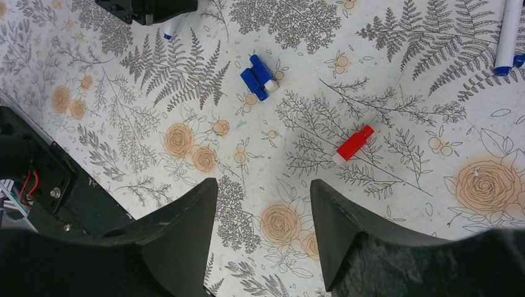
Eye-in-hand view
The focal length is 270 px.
Taking the blue cap near (502, 70) as zero, is the gripper's sideways error toward the camera's left or right? Answer: Left.
If a perception system reported the blue cap near (502, 70)'s side relative to the gripper in the camera view without error, which side would it report, right or left? Answer: Right.
In a left-right flipped copy of this image, is the white pen near (506, 52) to the left or right of the gripper? Answer: Left.
